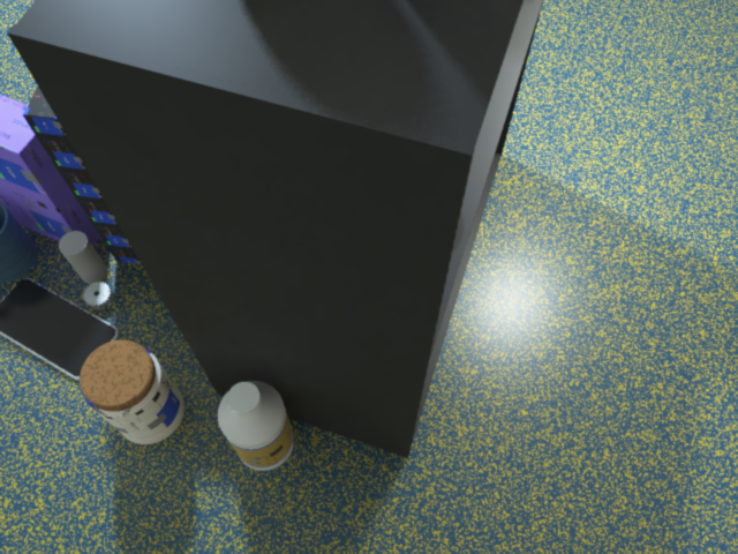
So how far away from us is the cylinder at column 83, row 256 in this picture? (in mm) Answer: about 826mm
hey which is further back, the bottle at column 256, row 425 or the phone at column 52, row 327 Answer: the phone
Which has the lower depth value, pixel column 536, row 537 or pixel column 44, row 1? Answer: pixel column 44, row 1
